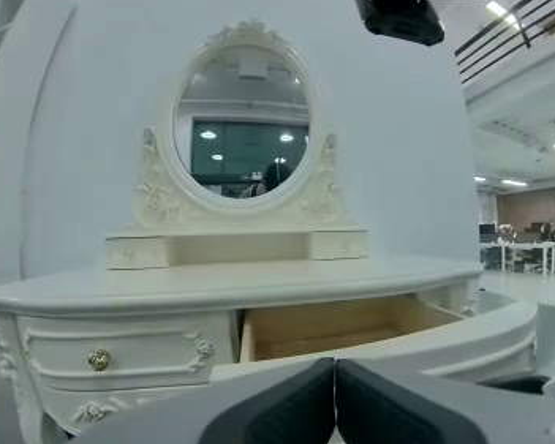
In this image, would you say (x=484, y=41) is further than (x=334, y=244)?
Yes

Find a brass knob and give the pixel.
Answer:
[100, 361]

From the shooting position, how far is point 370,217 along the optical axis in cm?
78.5

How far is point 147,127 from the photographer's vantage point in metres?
0.724

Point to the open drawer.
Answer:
(366, 326)

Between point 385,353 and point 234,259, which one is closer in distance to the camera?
point 385,353

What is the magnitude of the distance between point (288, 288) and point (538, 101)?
13.082 ft

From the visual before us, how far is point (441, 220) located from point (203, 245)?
0.890m

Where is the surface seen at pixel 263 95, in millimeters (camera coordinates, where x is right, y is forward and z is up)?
(-62, 809, 442)

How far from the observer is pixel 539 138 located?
2702 millimetres

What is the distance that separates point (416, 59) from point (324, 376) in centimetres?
130.7

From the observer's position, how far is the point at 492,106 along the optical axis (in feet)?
7.387

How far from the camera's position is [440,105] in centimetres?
88.5

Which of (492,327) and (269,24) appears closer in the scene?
(492,327)

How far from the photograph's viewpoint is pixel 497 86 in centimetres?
209.6

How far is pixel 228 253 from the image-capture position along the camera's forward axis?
67.0cm

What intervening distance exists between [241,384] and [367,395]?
0.048m

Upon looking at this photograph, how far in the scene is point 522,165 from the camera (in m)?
3.348

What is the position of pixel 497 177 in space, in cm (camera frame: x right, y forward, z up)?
(461.5, 376.3, 108.8)
